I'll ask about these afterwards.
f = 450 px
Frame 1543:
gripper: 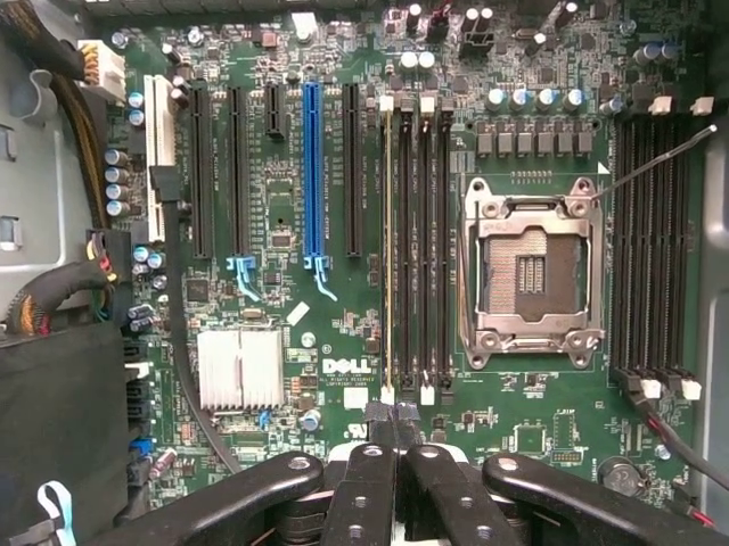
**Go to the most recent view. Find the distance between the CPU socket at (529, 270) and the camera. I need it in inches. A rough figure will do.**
10

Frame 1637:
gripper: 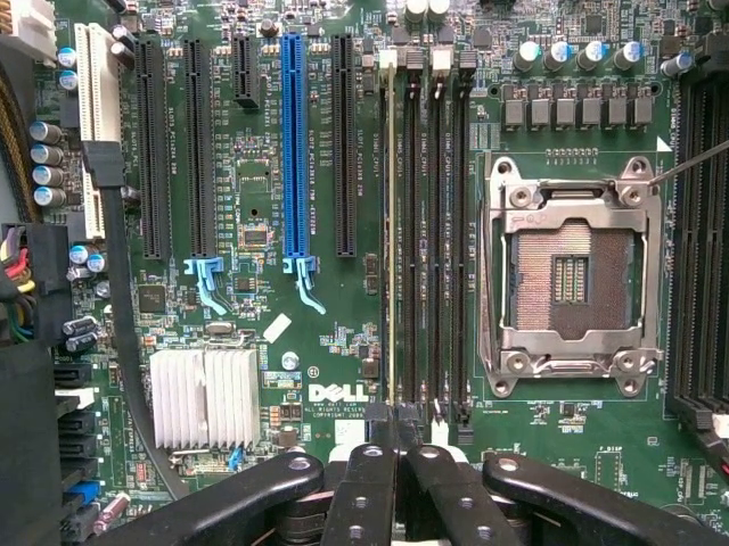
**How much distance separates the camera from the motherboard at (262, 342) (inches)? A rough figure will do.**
8

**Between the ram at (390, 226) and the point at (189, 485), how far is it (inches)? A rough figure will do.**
6

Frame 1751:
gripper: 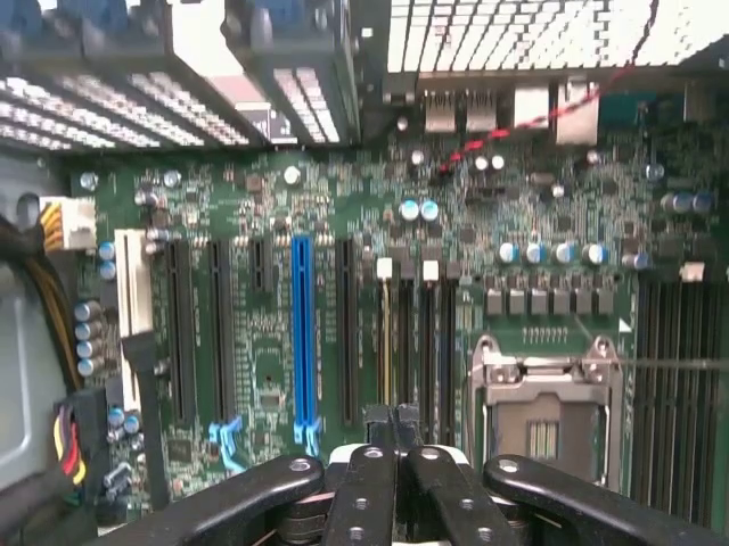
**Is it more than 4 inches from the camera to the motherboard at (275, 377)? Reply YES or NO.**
YES

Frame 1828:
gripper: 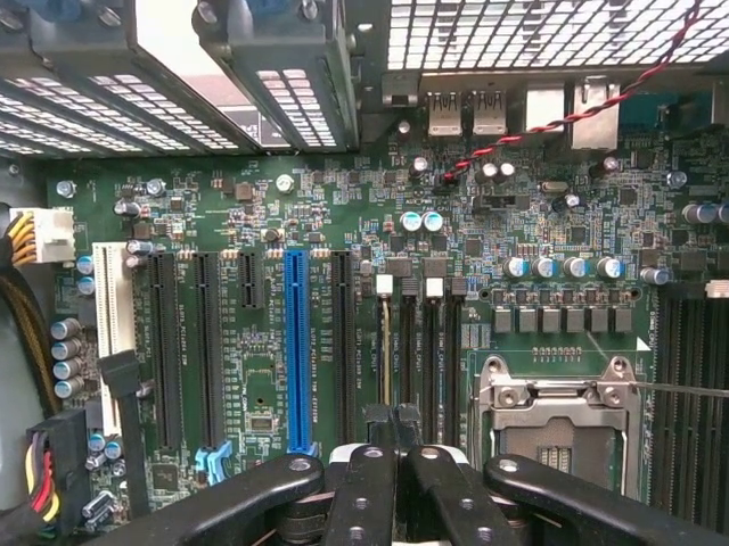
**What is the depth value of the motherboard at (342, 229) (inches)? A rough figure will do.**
8

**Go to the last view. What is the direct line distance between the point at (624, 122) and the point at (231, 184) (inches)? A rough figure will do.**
7

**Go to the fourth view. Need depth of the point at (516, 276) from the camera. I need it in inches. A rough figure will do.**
8

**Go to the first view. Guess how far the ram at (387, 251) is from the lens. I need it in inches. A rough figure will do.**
10

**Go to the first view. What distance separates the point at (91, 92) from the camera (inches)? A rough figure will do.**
9

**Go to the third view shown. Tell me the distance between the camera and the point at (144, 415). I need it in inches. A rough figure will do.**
8

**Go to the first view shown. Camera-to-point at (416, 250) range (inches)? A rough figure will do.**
10

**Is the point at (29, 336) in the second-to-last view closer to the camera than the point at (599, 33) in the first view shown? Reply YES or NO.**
YES

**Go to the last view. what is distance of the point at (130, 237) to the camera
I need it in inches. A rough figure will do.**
8

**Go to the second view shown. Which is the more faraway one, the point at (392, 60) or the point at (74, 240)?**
point at (74, 240)

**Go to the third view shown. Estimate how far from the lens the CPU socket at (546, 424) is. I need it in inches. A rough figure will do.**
9

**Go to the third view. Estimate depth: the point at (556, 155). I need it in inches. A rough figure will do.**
8

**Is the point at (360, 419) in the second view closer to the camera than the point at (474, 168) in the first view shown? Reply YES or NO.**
YES

